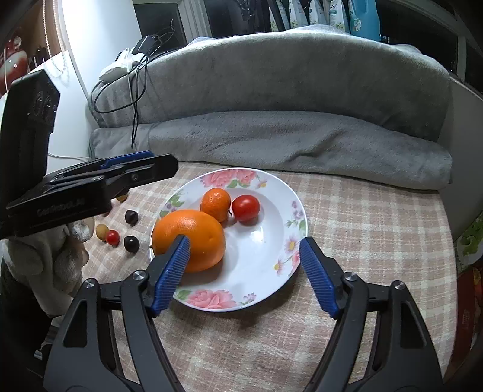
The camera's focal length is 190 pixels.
Which way, left or right in the camera's view, would the red tomato at (246, 208) move if kicked on the side turned toward the cherry tomato at (112, 237)?
A: left
B: right
B: right
Would the claim 'the small tangerine at (215, 203) sits to the left of the cherry tomato at (112, 237) from the camera's view' be accurate?
A: no
B: yes
A: no
